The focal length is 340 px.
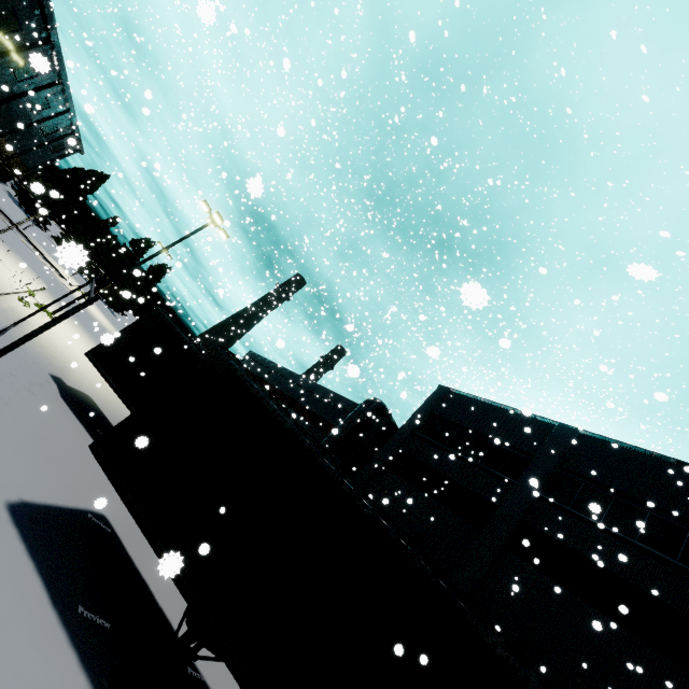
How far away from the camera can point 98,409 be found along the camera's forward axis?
521 inches

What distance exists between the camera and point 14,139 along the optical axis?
5622 cm

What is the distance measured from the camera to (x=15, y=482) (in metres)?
6.10

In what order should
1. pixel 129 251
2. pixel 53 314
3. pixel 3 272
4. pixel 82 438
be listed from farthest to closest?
pixel 129 251 → pixel 53 314 → pixel 3 272 → pixel 82 438

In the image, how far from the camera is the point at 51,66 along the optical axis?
4459cm

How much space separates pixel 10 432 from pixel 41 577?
3.60 m

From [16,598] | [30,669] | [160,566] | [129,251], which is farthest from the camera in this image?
[129,251]

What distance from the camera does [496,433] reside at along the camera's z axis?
63.7 feet

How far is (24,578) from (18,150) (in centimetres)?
8497

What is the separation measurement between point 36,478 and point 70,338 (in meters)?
14.4

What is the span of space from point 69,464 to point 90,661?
16.0 feet

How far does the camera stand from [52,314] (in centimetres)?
1669

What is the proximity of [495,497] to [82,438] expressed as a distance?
16902 millimetres

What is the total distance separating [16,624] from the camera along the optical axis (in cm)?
420

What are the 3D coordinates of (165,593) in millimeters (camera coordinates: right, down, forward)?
(-3953, 5496, 7598)

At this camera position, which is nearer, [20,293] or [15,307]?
[15,307]

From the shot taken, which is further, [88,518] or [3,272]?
[3,272]

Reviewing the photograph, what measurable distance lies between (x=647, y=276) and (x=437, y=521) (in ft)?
58.5

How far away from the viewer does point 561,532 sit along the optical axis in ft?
46.6

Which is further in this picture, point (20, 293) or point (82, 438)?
point (20, 293)

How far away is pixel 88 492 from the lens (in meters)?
8.01

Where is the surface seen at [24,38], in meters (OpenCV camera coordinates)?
(-35.33, -33.78, 38.00)

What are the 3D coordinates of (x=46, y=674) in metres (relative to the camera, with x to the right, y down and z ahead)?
(-3.52, 3.91, 4.08)
